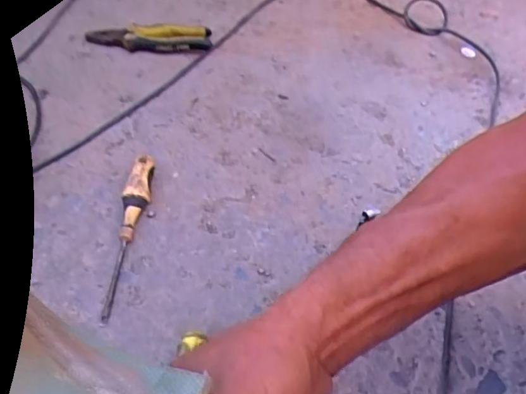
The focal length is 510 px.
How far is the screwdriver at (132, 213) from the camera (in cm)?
57.8
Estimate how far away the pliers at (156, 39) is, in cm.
80.9
